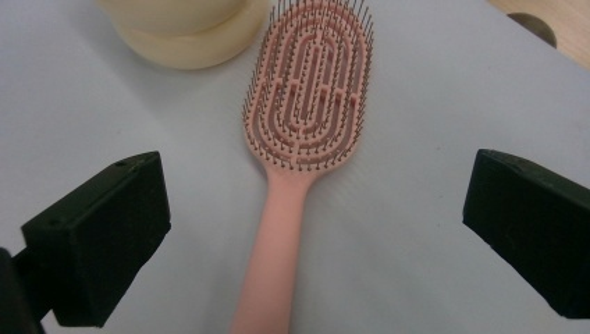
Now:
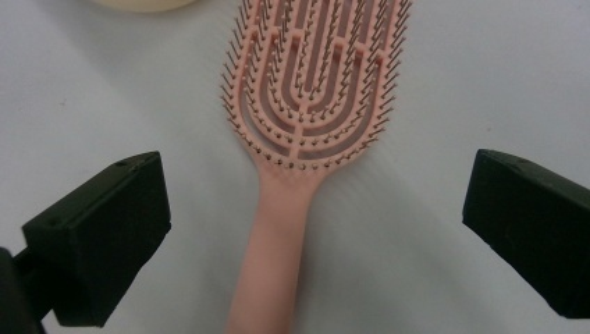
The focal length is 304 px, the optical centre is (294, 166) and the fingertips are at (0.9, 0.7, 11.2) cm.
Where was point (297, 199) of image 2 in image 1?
[296, 192]
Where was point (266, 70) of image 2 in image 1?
[273, 107]
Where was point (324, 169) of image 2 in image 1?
[316, 171]
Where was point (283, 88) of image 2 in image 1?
[285, 117]
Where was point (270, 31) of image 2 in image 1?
[276, 81]
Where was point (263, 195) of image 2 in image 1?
[270, 190]
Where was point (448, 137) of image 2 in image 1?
[409, 154]
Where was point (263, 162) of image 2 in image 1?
[271, 165]
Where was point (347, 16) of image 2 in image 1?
[329, 71]
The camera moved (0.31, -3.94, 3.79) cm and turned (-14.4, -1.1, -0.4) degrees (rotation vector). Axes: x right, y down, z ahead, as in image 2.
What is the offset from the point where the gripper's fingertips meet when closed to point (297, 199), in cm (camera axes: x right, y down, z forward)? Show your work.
In image 1: (296, 192)
Lens distortion: small
Corrected for the turn = (296, 192) rotated by (14.4, 1.1, 0.4) degrees = (302, 115)
Disparity in y = 115 - 199 = -84 px
Pixels from centre = 115 - 166 = -51 px
Depth = (focal length * move down - pixels from centre * move ahead) / disparity = (304 * (-3.94) - (-51) * 3.79) / (-84) = (-1197.76 - (-193.29)) / (-84) = -1004.47 / (-84) = 12.0 cm
Right of the camera = (x - centre x) * depth / focal length = (297 - 294) * 12.0 / 304 = 0.1 cm
Down from the camera = (y - centre y) * depth / focal length = (199 - 166) * 12.0 / 304 = 1.3 cm
Offset = (right, down, depth) - fingertips = (0.1, 1.3, 12.0) - (0.9, 0.7, 11.2) = (-0.8, 0.6, 0.8) cm
Would closing now pinch that exact spot? maybe
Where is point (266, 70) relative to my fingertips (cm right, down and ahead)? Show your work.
In image 1: (273, 107)
Lens distortion: small
Corrected for the turn = (273, 107) rotated by (14.4, 1.1, 0.4) degrees = (278, 22)
Disparity in y = 22 - 70 = -48 px
Pixels from centre = 22 - 166 = -144 px
Depth = (focal length * move down - pixels from centre * move ahead) / disparity = (304 * (-3.94) - (-144) * 3.79) / (-48) = (-1197.76 - (-545.76)) / (-48) = -652 / (-48) = 13.6 cm
Right of the camera = (x - centre x) * depth / focal length = (266 - 294) * 13.6 / 304 = -1.3 cm
Down from the camera = (y - centre y) * depth / focal length = (70 - 166) * 13.6 / 304 = -4.3 cm
Offset = (right, down, depth) - fingertips = (-1.3, -4.3, 13.6) - (0.9, 0.7, 11.2) = (-2.2, -5.0, 2.4) cm
Would closing now pinch that exact spot? no
